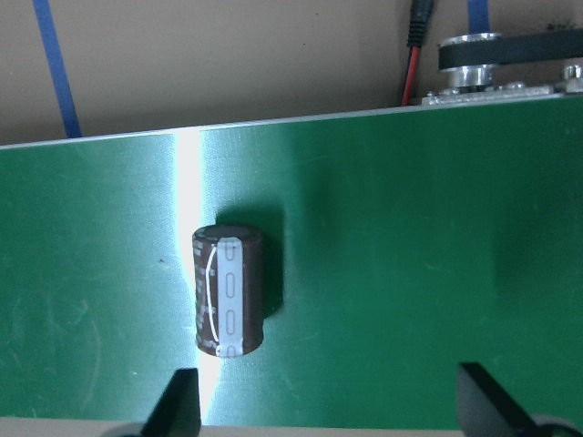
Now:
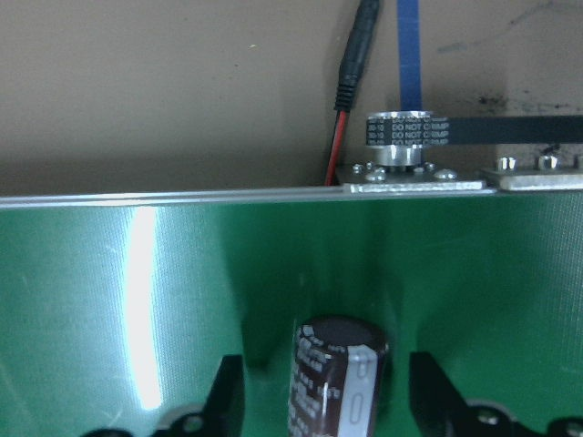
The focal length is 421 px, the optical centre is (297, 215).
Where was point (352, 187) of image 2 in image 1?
[429, 99]
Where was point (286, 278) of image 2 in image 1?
[373, 184]
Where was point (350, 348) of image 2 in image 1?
moved
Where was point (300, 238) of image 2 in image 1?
[384, 149]
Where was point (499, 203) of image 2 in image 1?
[566, 105]
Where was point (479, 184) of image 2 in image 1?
[547, 89]
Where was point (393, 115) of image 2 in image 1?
[464, 38]
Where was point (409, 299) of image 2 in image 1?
[483, 199]
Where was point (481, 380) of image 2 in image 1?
[551, 271]
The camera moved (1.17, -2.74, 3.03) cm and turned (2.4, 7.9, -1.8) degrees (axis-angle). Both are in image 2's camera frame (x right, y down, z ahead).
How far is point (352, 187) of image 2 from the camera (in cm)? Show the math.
Same point in image 1: (429, 99)
Lens distortion: small
Without the rotation = (429, 99) rotated by (-2.4, -7.9, 1.8) degrees = (370, 124)
Shift in y = 124 - 187 = -63 px
Pixels from centre = 124 - 215 = -91 px
Depth = (focal length * move down - pixels from centre * move ahead) / shift = (421 * (-2.74) - (-91) * 3.03) / (-63) = (-1153.54 - (-275.73)) / (-63) = -877.81 / (-63) = 13.9 cm
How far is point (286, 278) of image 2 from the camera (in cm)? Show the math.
Same point in image 1: (373, 184)
Lens distortion: small
Without the rotation = (373, 184) rotated by (-2.4, -7.9, 1.8) degrees = (315, 204)
Shift in y = 204 - 278 = -74 px
Pixels from centre = 204 - 215 = -11 px
Depth = (focal length * move down - pixels from centre * move ahead) / shift = (421 * (-2.74) - (-11) * 3.03) / (-74) = (-1153.54 - (-33.33)) / (-74) = -1120.21 / (-74) = 15.1 cm
